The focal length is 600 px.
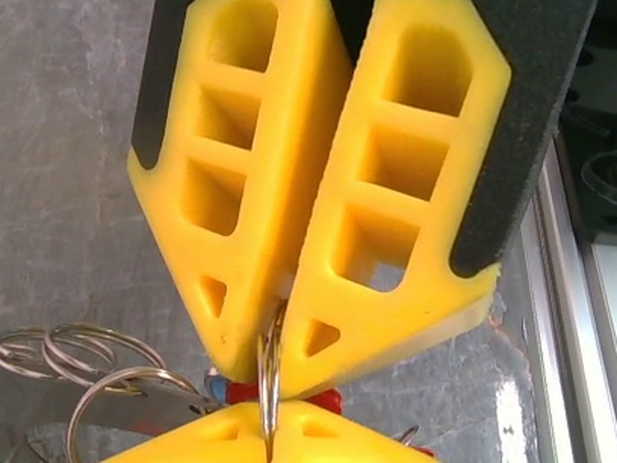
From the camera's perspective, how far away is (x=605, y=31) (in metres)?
0.108

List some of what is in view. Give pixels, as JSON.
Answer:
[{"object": "keyring", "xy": [269, 372]}]

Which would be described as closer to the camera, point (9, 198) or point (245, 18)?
point (245, 18)

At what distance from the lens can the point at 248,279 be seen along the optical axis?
87 millimetres

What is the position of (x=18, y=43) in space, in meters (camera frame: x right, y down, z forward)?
(-0.215, -0.140, 0.420)

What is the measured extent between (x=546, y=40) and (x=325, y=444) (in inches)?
2.20

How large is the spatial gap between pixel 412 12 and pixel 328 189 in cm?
2.5

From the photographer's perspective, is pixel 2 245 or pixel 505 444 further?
pixel 2 245

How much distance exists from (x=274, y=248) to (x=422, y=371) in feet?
0.708

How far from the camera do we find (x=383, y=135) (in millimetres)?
80

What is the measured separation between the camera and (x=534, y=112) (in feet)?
0.235

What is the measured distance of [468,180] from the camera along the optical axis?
0.075 meters

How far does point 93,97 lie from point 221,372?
34.5 centimetres

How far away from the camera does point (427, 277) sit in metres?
0.078

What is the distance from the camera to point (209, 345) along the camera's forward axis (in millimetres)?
91

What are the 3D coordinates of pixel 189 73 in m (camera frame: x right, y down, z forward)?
(-0.018, -0.024, 0.088)

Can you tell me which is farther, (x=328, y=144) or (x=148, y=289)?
(x=148, y=289)

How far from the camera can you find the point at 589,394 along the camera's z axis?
288mm
